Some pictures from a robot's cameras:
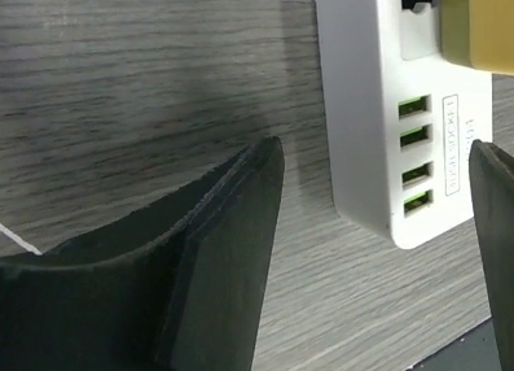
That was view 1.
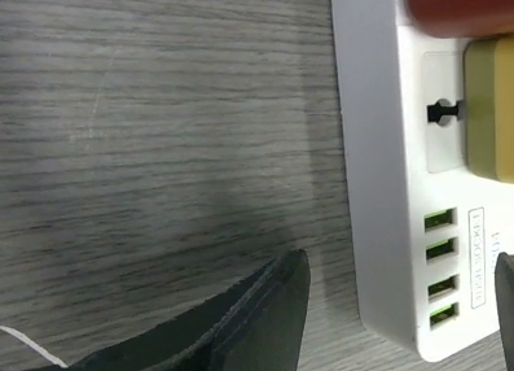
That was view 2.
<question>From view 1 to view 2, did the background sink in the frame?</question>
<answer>Yes</answer>
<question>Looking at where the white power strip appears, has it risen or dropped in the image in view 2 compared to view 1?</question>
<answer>Dropped</answer>
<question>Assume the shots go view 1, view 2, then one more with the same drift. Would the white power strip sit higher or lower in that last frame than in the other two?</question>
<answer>Lower</answer>
